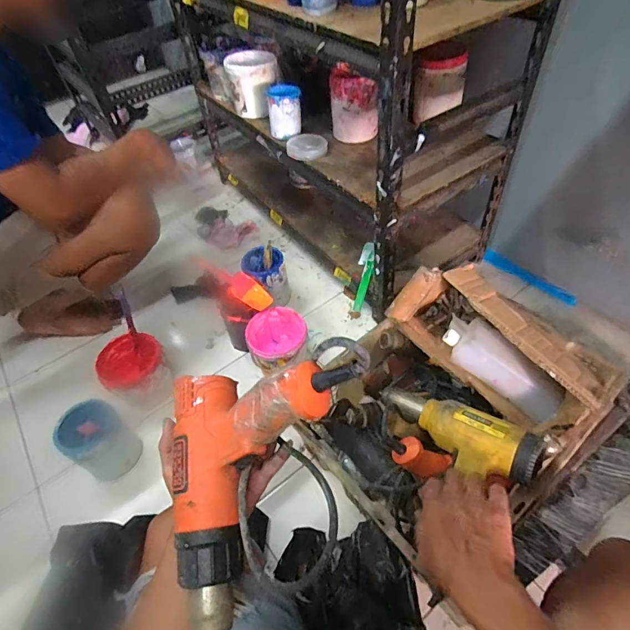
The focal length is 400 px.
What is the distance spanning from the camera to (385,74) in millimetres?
551

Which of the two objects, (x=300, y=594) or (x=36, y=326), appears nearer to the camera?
(x=300, y=594)

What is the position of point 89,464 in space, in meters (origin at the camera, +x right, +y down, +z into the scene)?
(-0.387, 0.256, 0.691)

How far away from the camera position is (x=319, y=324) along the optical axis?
0.98 m

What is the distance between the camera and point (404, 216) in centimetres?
75.2

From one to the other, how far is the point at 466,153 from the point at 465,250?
0.23 metres

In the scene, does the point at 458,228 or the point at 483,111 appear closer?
the point at 483,111

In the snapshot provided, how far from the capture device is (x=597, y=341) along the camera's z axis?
2.939 ft

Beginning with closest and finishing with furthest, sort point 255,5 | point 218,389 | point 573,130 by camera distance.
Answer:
point 218,389 < point 255,5 < point 573,130

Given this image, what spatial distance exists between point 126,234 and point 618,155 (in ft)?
3.25

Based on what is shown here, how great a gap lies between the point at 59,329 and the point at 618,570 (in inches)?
44.31

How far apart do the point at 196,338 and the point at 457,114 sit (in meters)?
0.72

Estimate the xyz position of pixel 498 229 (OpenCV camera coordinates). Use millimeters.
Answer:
(461, -215, 1013)

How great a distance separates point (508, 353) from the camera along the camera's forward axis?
65.2cm

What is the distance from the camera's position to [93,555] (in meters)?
0.49

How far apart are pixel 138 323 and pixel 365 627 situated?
2.575 feet

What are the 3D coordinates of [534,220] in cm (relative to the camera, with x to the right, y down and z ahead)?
(51.3, -22.1, 94.2)

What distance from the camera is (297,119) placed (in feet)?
2.92

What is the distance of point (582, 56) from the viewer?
782 millimetres

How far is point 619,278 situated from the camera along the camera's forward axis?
857 millimetres

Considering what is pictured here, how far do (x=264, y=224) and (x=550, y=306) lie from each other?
2.608 ft

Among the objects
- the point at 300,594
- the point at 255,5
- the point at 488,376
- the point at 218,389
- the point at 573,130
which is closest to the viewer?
the point at 218,389

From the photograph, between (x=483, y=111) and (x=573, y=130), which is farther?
(x=573, y=130)
